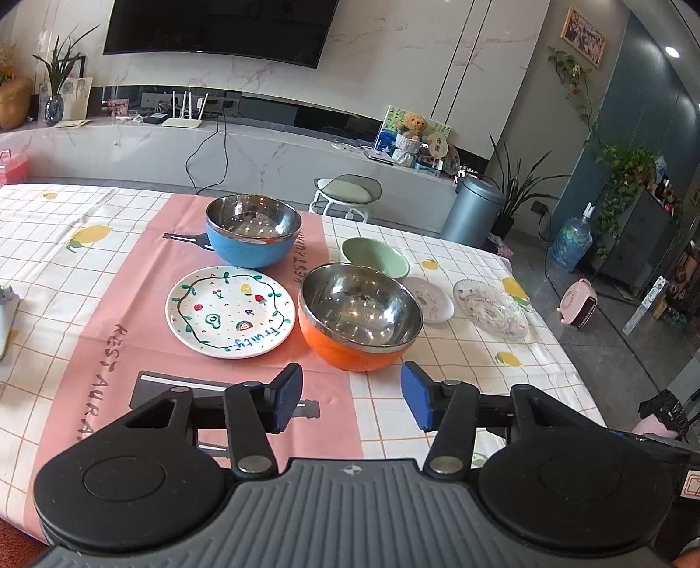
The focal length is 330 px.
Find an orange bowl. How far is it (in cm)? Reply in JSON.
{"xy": [359, 317], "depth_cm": 34.7}
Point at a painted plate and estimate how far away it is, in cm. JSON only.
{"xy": [231, 312], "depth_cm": 33.7}
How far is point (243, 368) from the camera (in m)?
0.29
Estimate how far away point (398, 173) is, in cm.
153.1
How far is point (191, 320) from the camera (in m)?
0.31
